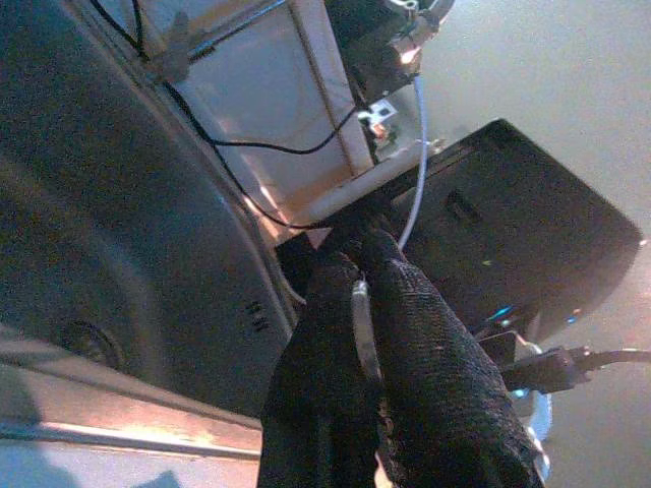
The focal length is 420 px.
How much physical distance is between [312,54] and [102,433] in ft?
1.768

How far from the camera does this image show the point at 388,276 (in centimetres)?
7.8

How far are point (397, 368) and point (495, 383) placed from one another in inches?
0.59

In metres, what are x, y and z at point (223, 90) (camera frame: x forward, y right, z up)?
(0.558, -0.144, 0.207)

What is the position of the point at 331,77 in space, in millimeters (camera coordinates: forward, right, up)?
(602, 4, 242)

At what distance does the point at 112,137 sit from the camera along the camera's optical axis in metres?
0.444

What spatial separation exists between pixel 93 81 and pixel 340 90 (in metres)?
0.344

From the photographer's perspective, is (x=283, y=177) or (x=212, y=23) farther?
(x=283, y=177)

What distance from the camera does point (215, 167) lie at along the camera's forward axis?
1.846ft

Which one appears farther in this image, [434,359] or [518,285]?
[518,285]

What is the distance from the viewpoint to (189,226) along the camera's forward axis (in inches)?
21.24

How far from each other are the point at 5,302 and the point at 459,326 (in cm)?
43.6

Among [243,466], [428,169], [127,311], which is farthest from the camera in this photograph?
[428,169]

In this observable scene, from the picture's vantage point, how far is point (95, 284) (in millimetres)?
478

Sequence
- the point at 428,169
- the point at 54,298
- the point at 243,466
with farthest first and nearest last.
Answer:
the point at 428,169, the point at 54,298, the point at 243,466

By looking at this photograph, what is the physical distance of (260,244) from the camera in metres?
0.575

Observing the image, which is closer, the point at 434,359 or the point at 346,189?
the point at 434,359

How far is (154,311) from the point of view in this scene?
0.527 meters

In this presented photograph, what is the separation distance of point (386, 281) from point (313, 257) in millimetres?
542

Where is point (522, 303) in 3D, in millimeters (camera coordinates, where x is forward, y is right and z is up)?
(504, 239, -75)

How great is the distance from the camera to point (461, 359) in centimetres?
6.3

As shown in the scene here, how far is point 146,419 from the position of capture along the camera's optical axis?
15.1 cm

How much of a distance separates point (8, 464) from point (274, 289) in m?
0.426
